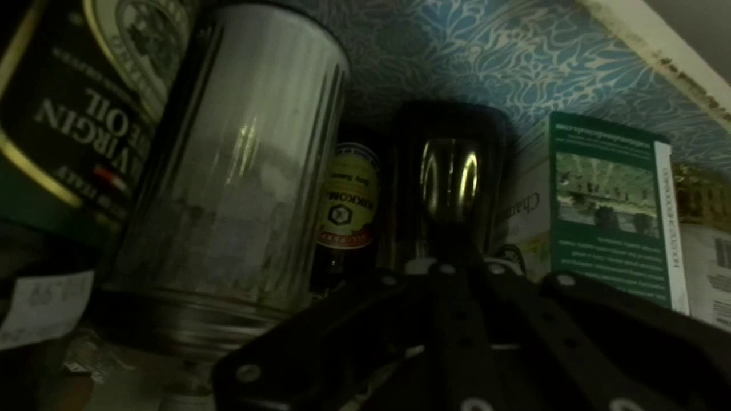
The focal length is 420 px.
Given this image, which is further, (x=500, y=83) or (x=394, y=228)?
(x=394, y=228)

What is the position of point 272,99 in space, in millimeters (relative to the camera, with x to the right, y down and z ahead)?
(-37, -41, 161)

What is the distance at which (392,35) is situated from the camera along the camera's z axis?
176mm

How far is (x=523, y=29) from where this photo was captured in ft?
0.535

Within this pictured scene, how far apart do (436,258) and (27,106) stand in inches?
4.51

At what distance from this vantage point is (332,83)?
18.1cm

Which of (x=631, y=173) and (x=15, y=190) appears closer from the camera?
(x=15, y=190)

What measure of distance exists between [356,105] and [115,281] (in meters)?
0.145

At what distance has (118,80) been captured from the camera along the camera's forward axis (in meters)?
0.106

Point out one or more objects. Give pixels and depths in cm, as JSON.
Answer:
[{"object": "large pale can", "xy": [250, 148], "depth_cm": 15.5}, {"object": "green tea box", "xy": [608, 212], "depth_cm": 19.3}, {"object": "Kikkoman bottle", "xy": [348, 194], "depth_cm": 23.2}, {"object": "blue-patterned lowest shelf", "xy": [497, 62], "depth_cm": 18.2}, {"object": "olive oil tin", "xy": [103, 114], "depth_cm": 10.2}]

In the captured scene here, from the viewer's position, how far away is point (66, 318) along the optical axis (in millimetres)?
97

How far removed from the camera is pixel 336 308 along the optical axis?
0.349 feet

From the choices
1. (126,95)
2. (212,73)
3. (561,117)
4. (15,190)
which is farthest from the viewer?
(561,117)

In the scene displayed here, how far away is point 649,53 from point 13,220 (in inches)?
8.32

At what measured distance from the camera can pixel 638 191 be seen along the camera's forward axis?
20.0cm

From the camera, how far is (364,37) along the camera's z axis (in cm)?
17.9

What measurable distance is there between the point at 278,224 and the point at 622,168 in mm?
164

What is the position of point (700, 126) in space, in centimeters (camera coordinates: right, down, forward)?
(16.2, -3.9, 20.4)
